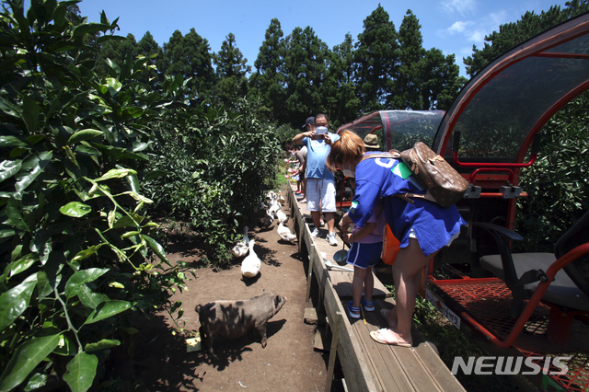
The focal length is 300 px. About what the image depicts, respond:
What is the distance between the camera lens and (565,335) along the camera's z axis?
2.14 m

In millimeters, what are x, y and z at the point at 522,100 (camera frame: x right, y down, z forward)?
(2358, -986, 3129)

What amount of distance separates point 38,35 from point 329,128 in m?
22.8

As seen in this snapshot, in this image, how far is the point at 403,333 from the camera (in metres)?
2.24

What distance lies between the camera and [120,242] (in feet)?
4.72

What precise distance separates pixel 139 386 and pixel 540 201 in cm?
509

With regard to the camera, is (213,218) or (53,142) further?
(213,218)

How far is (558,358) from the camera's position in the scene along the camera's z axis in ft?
6.59

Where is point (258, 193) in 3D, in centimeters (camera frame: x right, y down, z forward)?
(-62, -4, 512)

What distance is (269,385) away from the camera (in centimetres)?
275

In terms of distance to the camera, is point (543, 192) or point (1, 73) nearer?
point (1, 73)

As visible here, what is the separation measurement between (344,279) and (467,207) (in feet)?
4.97

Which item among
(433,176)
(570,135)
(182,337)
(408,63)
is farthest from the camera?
(408,63)

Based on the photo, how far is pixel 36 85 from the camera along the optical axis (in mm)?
1236

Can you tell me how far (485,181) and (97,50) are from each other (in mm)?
3538

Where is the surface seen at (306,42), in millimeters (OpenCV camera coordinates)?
(1271, -15671, 30906)

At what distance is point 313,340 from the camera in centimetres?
344

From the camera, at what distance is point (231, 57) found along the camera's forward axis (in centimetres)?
3412

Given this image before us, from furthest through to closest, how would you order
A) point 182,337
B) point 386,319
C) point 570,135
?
point 570,135 → point 182,337 → point 386,319

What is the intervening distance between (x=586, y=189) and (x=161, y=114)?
191 inches

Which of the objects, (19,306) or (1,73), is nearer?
(19,306)

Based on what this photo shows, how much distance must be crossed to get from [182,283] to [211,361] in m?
1.25

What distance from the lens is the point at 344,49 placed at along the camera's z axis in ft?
104
